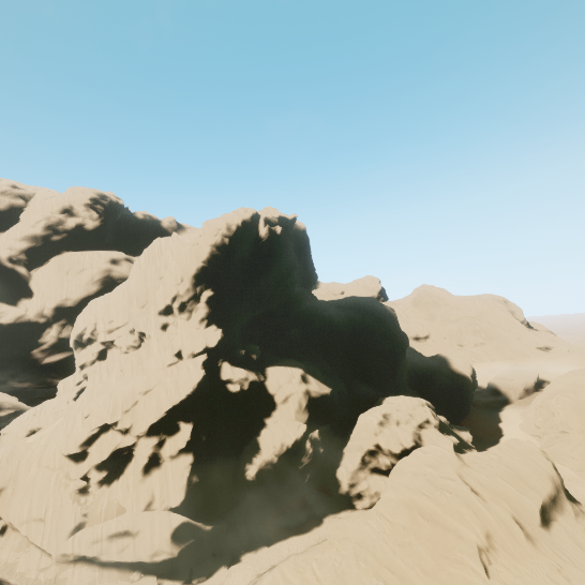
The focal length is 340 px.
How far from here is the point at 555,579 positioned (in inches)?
770

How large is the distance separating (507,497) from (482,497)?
1.90m

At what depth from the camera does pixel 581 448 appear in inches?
1817

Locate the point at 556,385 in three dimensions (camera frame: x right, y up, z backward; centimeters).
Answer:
(3995, -1415, -5246)

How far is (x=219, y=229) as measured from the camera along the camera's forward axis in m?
50.7

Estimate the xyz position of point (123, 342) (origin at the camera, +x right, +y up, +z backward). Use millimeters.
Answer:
(-27760, -8284, -55469)

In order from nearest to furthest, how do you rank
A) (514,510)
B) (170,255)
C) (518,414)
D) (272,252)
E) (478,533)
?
(478,533) → (514,510) → (272,252) → (170,255) → (518,414)

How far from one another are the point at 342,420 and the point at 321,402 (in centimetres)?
584

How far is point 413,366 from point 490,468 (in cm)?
4746

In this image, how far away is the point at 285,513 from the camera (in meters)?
42.6

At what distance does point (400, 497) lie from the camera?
26523mm

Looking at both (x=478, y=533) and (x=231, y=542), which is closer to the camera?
(x=478, y=533)

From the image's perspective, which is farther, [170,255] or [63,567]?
[170,255]

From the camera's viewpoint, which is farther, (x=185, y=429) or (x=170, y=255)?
(x=170, y=255)

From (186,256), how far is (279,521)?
37.7 m

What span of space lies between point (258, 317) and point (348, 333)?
17.9 metres

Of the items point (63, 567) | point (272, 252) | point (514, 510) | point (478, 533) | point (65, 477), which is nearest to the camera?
point (478, 533)

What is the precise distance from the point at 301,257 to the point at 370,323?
743 inches

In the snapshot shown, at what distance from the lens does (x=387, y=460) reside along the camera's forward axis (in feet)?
141

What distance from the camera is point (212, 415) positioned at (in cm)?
4197

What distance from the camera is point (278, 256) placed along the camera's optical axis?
2147 inches

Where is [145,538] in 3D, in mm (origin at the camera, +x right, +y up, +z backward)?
(-14966, -24999, -33711)

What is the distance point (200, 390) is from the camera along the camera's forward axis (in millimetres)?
41686
